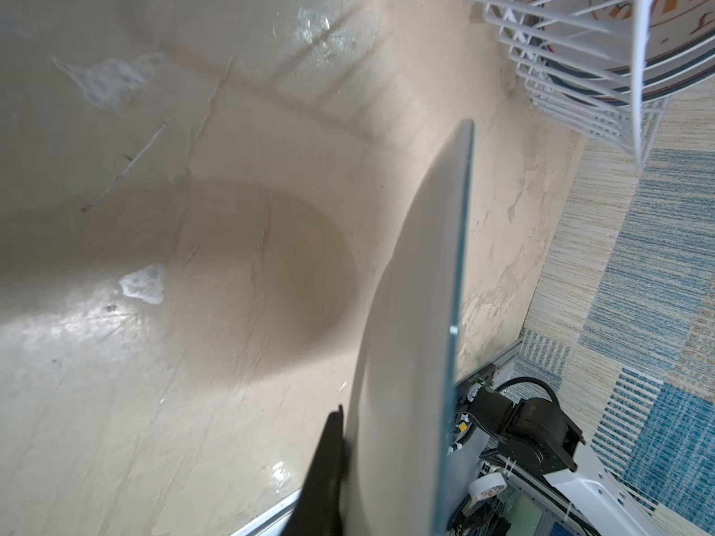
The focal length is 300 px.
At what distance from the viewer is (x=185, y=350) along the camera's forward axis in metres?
0.145

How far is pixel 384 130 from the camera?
0.189 meters

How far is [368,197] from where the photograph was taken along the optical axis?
19.5cm

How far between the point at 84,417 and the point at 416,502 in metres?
0.142

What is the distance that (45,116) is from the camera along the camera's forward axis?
0.092 metres

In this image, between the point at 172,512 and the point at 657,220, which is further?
the point at 657,220

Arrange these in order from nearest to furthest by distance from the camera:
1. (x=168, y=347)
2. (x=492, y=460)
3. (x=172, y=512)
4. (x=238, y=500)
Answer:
(x=168, y=347)
(x=172, y=512)
(x=238, y=500)
(x=492, y=460)

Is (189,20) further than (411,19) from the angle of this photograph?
No

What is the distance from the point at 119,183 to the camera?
0.109m

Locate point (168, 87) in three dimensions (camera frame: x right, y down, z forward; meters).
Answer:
(-0.069, -0.062, 0.110)

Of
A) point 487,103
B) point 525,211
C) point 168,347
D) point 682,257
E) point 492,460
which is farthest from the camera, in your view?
point 492,460

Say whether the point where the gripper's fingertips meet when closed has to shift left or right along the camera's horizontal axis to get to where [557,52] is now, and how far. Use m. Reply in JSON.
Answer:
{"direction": "right", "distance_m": 0.163}

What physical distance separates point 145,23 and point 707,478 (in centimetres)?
92.8

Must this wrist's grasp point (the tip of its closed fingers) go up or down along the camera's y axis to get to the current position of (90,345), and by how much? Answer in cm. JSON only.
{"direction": "up", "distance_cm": 2.0}

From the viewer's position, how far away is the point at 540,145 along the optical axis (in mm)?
408

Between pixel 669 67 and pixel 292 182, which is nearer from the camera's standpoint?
pixel 292 182

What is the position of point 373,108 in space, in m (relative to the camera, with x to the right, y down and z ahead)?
(0.010, -0.090, 0.177)

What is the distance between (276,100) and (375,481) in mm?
142

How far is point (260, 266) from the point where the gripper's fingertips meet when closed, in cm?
9.4

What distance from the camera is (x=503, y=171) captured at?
1.136 feet

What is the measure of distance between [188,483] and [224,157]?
0.167 metres

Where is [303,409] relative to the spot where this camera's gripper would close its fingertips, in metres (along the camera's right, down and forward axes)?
(-0.040, 0.047, 0.125)

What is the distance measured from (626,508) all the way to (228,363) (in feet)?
1.688

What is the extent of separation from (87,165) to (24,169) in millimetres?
15

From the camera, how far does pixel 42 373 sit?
0.112 meters

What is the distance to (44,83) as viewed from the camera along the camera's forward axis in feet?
0.295

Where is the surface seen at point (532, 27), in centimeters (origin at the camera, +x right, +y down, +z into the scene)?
(13.5, -17.4, 22.3)
